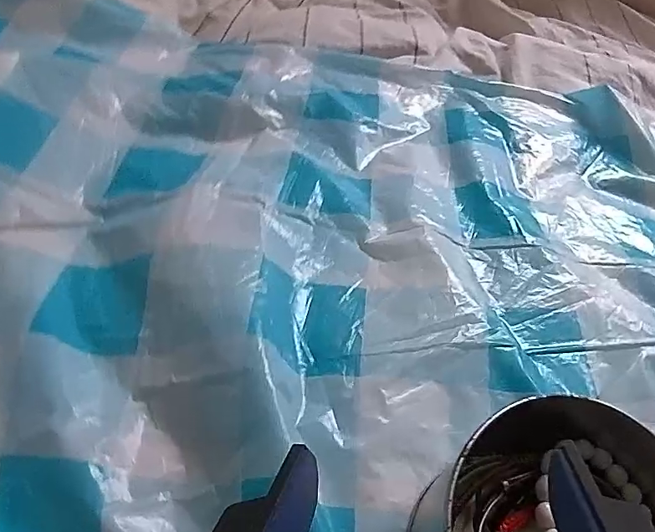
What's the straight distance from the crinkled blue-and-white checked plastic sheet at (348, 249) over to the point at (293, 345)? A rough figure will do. Looks like 0.07 m.
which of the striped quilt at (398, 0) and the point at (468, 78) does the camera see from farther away Looks like the striped quilt at (398, 0).
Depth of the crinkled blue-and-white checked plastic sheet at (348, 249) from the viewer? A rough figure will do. Close to 0.27 m.
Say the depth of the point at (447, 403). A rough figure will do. 0.20 m, roughly.
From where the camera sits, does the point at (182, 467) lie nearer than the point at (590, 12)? yes
